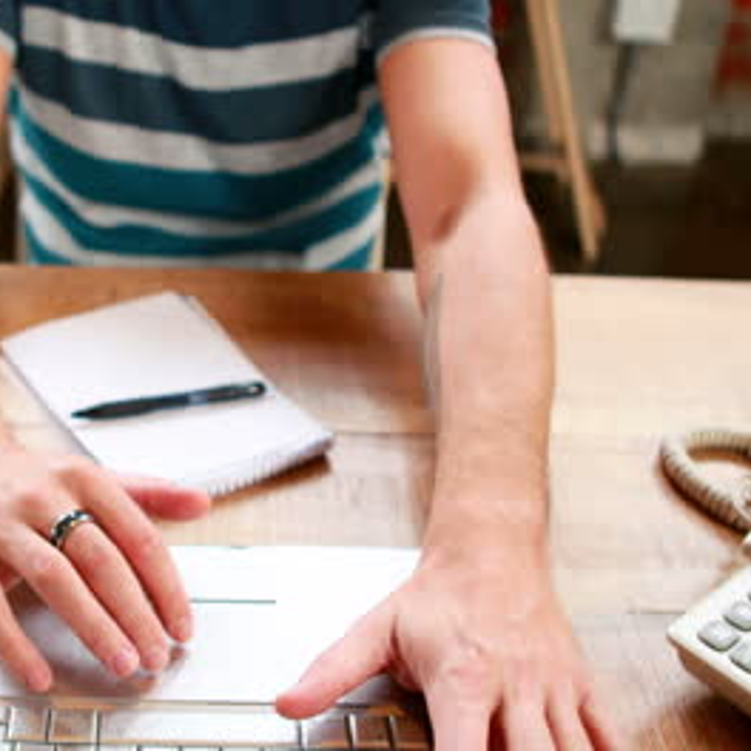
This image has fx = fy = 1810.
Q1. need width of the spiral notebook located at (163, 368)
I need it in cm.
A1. I'd say 12.7 cm.

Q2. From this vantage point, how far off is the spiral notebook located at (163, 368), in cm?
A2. 128.2 cm or so.

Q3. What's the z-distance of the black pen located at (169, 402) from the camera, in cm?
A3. I'd say 124.3 cm.

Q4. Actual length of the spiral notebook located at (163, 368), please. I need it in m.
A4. My estimate is 0.234 m.

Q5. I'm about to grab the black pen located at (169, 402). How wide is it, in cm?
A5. Best guess: 1.0 cm.

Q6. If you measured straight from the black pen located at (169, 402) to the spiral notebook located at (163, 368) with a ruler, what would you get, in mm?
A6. Roughly 46 mm.

